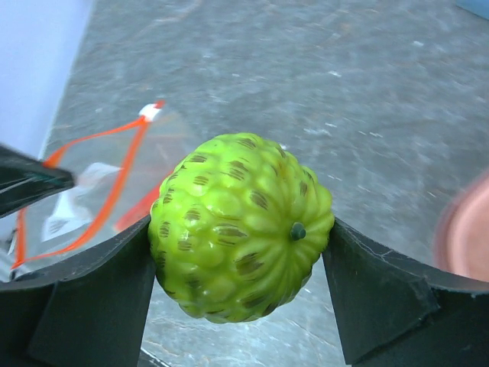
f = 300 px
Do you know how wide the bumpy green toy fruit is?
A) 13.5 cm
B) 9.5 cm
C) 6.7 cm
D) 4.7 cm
C)
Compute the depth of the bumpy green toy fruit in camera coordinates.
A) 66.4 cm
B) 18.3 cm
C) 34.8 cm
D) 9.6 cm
D)
